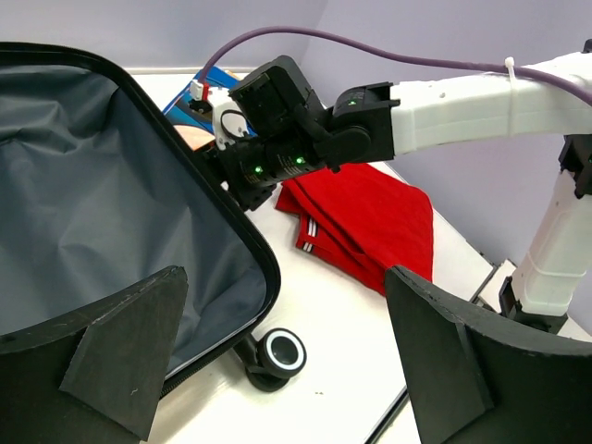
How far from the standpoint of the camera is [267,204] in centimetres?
60.2

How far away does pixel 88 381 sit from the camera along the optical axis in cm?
8.0

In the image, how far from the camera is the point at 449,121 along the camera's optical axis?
0.327 m

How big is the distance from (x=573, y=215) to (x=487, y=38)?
508mm

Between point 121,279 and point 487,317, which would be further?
point 121,279

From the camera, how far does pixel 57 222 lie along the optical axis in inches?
16.06

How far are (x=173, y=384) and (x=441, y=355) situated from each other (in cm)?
22.9

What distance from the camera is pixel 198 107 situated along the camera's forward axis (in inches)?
16.72

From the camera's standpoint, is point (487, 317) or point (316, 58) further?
point (316, 58)

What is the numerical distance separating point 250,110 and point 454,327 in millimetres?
318

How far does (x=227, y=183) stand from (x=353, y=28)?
68.2cm

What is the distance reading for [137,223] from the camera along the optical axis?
454 millimetres

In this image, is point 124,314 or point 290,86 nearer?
point 124,314

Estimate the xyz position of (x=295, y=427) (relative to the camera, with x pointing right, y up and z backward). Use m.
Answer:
(-0.003, -0.218, -0.391)

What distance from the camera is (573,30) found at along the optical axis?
630mm

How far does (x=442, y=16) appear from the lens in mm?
755

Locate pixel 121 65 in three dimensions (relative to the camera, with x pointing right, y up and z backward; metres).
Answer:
(-0.342, 0.313, -0.692)

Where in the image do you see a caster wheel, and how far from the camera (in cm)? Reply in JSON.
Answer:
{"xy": [282, 351], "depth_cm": 39.2}
